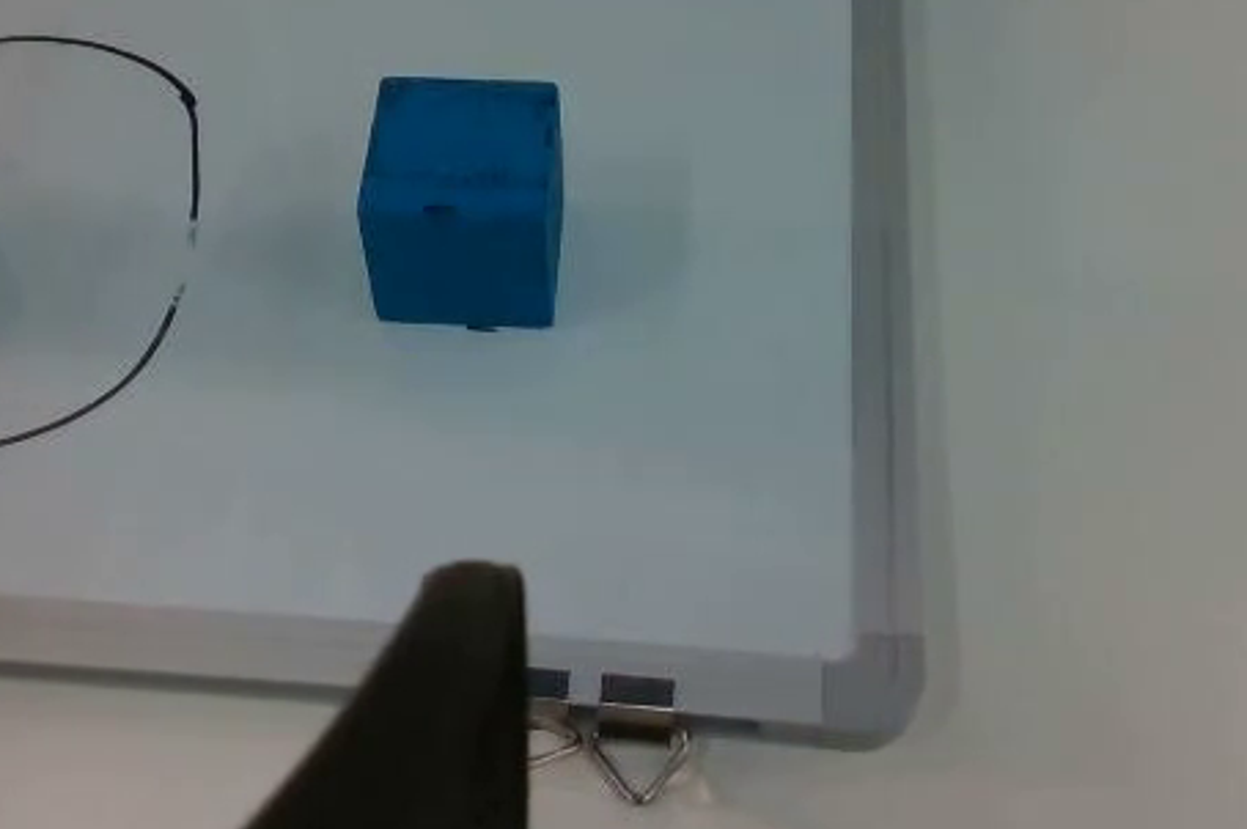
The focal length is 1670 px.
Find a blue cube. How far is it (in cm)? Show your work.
Pixel: (462, 182)
Edge pixels: (455, 324), (465, 80)
Apparent size = √((465 − 455)² + (324 − 80)²) = 244 px
Actual size ≈ 6.7 cm
Distance from the camera = focal length × actual size / apparent size = 1670 × 6.7 / 244 = 45.9 cm
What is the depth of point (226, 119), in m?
0.52
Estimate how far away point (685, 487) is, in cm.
43.2
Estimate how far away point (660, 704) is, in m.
0.39
